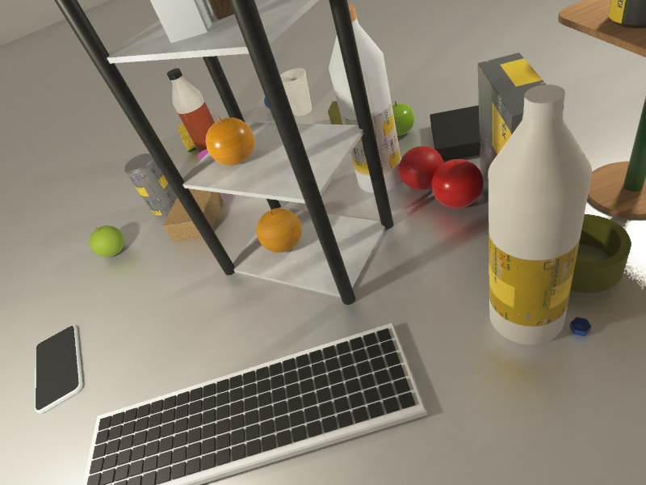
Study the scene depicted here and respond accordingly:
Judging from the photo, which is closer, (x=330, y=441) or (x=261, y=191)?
(x=330, y=441)

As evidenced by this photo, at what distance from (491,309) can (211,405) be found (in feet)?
1.249

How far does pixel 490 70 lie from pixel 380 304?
1.153 feet

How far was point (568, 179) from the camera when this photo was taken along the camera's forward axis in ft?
1.255

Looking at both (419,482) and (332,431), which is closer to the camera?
(419,482)

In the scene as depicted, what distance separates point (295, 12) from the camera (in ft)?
1.485

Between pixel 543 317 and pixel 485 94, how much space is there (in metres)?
0.305

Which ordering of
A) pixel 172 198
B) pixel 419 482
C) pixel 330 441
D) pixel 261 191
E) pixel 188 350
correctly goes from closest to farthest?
pixel 419 482
pixel 330 441
pixel 261 191
pixel 188 350
pixel 172 198

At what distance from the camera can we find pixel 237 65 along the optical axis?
150.1cm

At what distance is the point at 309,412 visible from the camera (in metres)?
0.540

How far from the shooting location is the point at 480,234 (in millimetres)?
692

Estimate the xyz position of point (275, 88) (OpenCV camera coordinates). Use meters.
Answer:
(-0.046, -0.149, 0.430)

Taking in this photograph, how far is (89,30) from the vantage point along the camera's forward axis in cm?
49.8

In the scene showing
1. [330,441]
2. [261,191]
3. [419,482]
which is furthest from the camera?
[261,191]

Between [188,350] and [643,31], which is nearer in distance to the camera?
[643,31]

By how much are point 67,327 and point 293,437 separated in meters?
0.490

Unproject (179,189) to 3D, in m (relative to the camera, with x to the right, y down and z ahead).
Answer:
(-0.208, -0.077, 0.647)

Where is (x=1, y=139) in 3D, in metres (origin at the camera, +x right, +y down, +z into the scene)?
(-1.155, -0.369, 1.596)

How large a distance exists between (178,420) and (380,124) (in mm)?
535

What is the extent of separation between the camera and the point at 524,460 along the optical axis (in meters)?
0.460

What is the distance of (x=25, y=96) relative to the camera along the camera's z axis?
6.254 feet

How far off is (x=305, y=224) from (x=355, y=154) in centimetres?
15.3

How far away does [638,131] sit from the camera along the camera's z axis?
0.606 m
